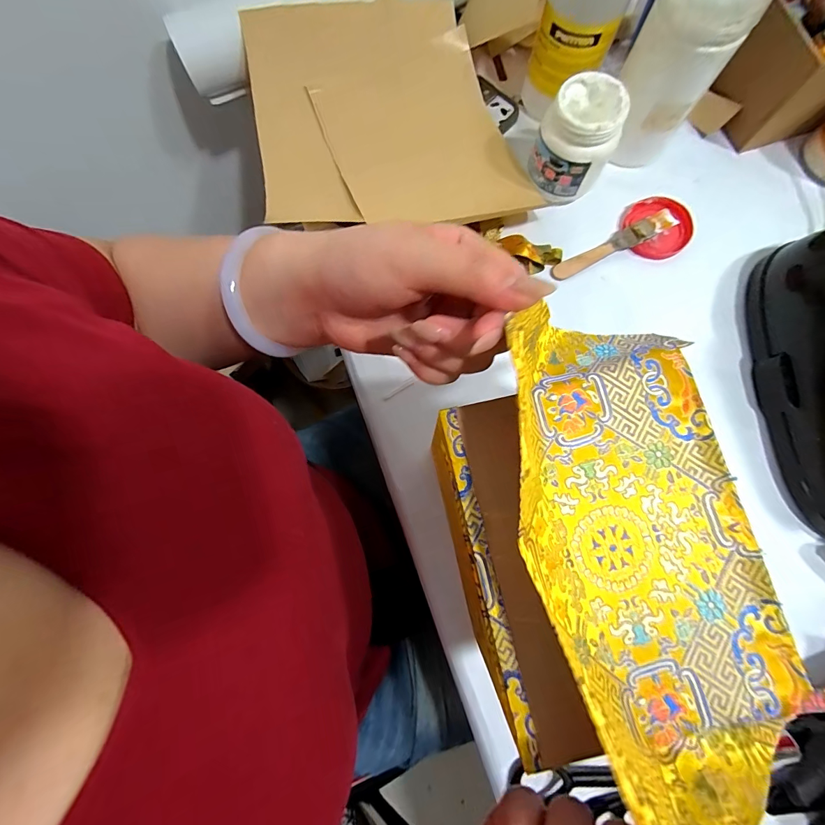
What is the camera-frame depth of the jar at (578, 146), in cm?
40.3
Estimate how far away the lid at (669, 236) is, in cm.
42.8
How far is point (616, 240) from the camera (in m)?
0.416
